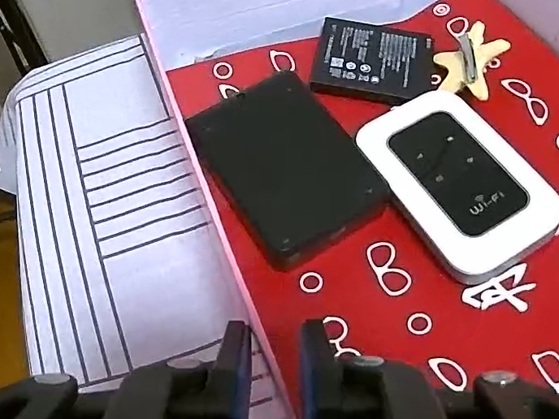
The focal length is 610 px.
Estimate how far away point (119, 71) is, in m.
0.37
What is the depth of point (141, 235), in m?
0.30
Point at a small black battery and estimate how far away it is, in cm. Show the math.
Pixel: (367, 61)
Endpoints: (316, 52), (431, 73)
Size in the image = sqrt((431 - 316)^2 + (73 - 52)^2) = 117 px
True size: about 6.5 cm
Distance = focal length * true size / size in the image = 610 * 6.5 / 117 = 33.9 cm
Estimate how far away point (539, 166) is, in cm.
27.2
